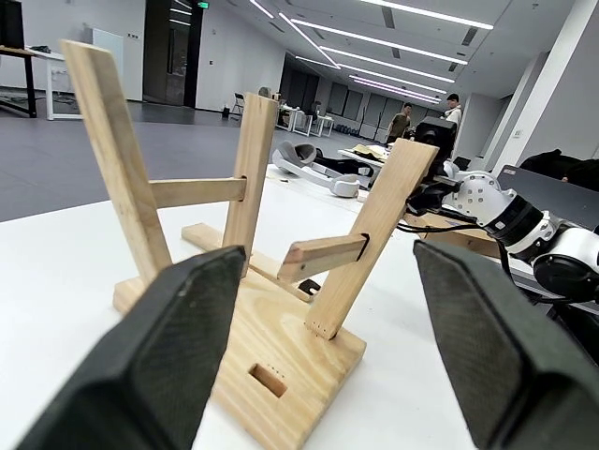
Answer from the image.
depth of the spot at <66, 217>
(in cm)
The spot at <66, 217> sits about 41.3 centimetres away.
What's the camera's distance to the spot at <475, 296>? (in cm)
Somewhere near 6.3 centimetres.
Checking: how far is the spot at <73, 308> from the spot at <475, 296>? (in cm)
It comes to 36.1 centimetres.
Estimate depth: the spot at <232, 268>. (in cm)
The spot at <232, 268> sits about 9.0 centimetres away.
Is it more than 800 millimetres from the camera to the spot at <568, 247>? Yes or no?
no
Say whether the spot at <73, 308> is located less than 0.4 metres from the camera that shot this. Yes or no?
yes
